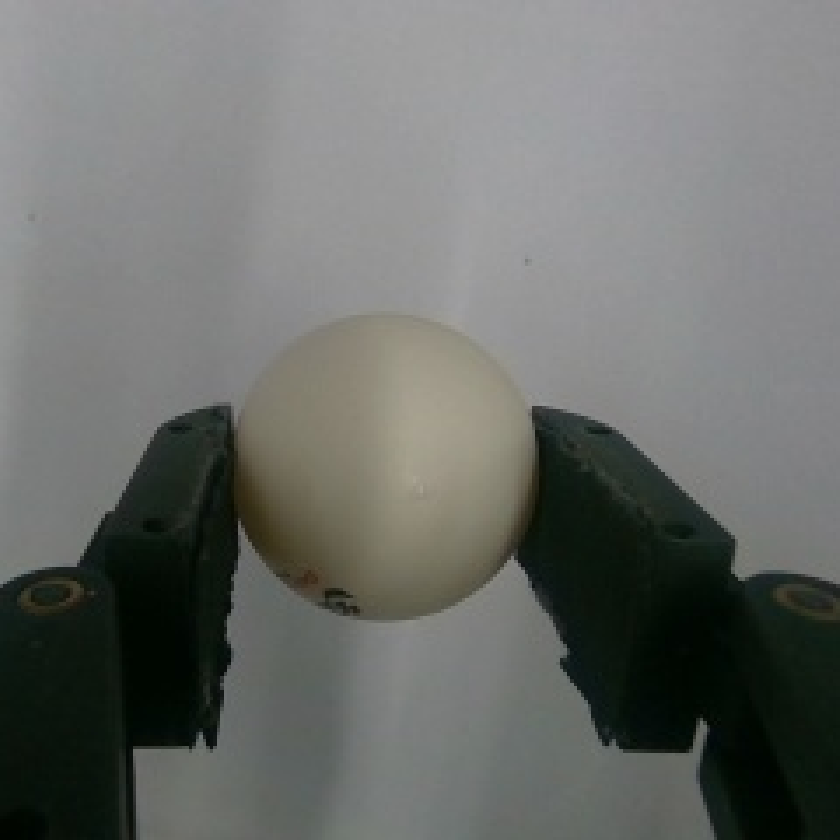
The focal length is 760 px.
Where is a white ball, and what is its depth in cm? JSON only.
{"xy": [386, 467], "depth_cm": 7.6}
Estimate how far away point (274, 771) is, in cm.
19.2
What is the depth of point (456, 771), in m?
0.186
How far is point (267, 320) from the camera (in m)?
0.191
